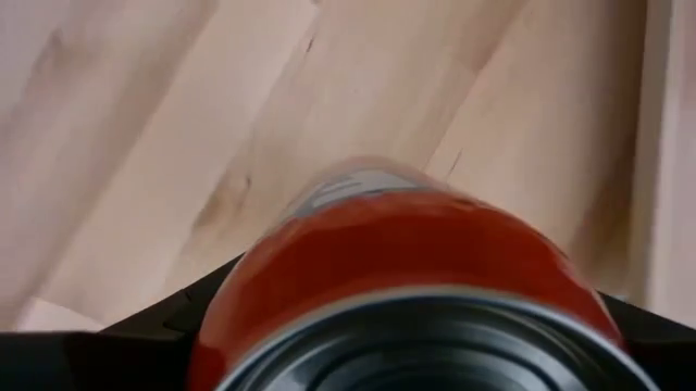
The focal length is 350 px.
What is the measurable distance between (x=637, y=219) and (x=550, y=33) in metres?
0.12

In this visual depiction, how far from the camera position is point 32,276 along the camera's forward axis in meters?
0.16

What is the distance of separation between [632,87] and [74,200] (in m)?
0.31

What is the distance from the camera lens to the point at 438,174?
0.19 m

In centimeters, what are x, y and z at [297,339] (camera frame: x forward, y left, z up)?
(5.1, 0.7, -2.1)

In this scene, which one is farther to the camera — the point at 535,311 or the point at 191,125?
the point at 191,125

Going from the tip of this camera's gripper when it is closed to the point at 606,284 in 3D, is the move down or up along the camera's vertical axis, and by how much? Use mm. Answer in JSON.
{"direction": "down", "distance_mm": 38}

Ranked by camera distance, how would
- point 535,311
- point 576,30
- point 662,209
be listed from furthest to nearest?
1. point 576,30
2. point 662,209
3. point 535,311

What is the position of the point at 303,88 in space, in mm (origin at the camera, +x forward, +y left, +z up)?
(172, 20, 54)

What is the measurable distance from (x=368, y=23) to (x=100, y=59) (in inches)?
4.87

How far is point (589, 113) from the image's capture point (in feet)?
0.69

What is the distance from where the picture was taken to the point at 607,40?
0.678ft

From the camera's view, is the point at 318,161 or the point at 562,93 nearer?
the point at 318,161

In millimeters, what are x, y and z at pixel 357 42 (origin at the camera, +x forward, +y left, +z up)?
(175, -6, 77)

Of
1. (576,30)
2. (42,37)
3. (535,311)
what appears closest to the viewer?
(535,311)

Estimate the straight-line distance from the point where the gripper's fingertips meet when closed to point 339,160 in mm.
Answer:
81

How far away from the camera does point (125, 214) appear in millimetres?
161

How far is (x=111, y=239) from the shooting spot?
0.528 feet

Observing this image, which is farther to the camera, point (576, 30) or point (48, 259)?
point (576, 30)

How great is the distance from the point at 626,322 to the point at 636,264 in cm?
18.3

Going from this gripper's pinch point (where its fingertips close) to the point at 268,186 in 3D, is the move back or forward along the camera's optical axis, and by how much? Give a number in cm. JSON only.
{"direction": "forward", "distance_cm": 6.4}

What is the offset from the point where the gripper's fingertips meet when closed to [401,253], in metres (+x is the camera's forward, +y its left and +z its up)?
(-0.055, 0.002, 0.010)

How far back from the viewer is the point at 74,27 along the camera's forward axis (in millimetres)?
149

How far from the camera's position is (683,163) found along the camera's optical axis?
18.0 cm

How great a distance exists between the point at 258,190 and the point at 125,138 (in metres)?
0.06

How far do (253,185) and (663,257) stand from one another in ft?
0.70

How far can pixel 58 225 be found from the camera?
156mm
